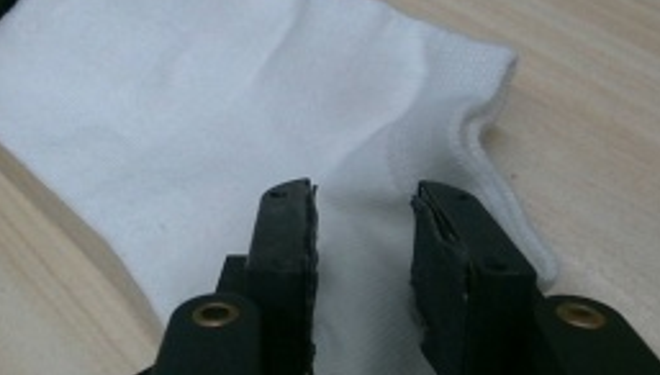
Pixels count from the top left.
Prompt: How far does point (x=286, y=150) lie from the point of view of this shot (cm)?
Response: Approx. 11.5 centimetres

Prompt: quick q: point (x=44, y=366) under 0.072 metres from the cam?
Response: No

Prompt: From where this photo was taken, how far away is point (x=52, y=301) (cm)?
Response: Approx. 12.3 centimetres

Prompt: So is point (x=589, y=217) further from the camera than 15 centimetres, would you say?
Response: No

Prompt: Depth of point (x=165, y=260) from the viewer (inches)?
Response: Approx. 4.0 inches

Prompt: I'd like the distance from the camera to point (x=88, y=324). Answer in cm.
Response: Approx. 12.0 centimetres

